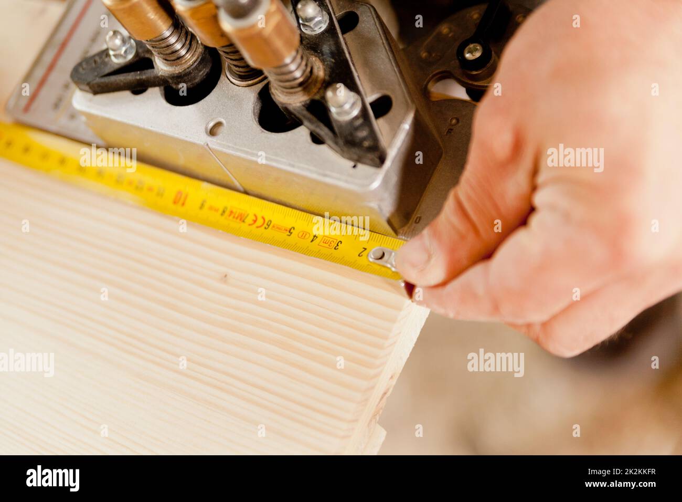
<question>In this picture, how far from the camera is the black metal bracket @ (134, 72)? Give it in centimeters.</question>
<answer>38.0 centimeters.</answer>
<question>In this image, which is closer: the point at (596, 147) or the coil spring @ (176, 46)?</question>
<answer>The point at (596, 147).</answer>
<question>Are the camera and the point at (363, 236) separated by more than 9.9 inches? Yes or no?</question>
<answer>Yes.</answer>
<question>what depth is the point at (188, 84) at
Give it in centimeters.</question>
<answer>37.3 centimeters.</answer>
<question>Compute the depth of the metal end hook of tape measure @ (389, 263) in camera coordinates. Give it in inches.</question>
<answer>14.1 inches.</answer>
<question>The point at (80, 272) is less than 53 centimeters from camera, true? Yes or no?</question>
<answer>Yes.</answer>
